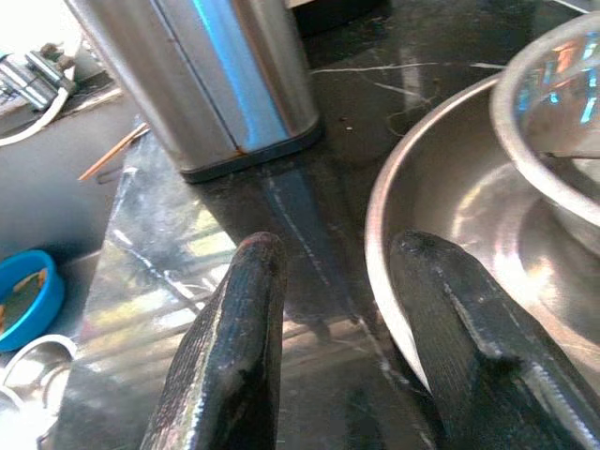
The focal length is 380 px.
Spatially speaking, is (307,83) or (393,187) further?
(307,83)

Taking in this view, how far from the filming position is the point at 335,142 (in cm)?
25.4

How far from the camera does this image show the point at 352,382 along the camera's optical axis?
145 millimetres

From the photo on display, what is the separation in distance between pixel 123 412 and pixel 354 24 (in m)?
0.371

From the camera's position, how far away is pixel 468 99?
0.162 metres

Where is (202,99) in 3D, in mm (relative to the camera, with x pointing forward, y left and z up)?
(220, 56, 71)

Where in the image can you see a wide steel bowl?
[421,225]

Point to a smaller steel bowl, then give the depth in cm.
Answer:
(548,122), 14.3 cm

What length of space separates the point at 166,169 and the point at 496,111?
241 millimetres

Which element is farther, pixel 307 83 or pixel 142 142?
pixel 142 142

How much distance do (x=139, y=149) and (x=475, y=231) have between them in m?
0.285

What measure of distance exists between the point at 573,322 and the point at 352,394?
8.3cm

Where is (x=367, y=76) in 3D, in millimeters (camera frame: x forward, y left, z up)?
(298, -56, 116)

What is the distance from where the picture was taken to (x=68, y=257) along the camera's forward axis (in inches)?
23.57

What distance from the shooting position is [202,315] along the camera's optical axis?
0.219 ft

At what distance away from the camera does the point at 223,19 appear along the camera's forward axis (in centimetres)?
18.9

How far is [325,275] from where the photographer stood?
0.183m

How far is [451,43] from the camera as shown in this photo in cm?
29.6

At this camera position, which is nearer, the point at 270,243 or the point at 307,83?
the point at 270,243
